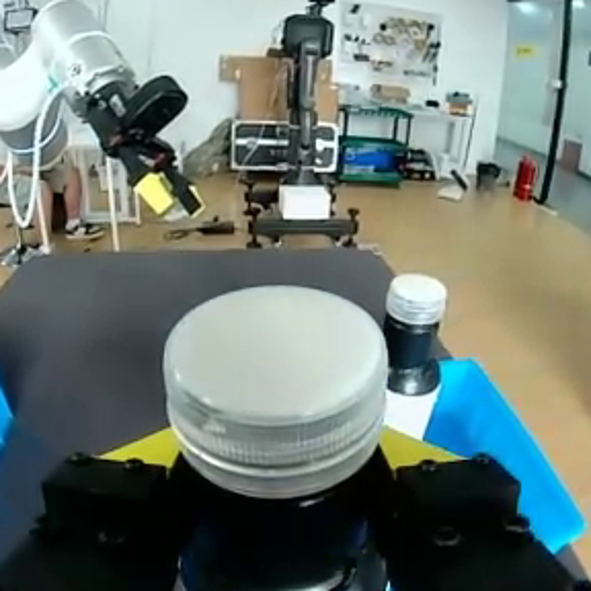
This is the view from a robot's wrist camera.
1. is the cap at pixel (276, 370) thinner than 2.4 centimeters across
No.
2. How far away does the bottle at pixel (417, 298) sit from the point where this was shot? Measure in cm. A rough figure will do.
28 centimeters.
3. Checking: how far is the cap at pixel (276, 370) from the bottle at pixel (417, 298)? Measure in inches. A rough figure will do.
9 inches.
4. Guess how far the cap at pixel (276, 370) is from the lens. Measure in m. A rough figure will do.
0.07 meters.
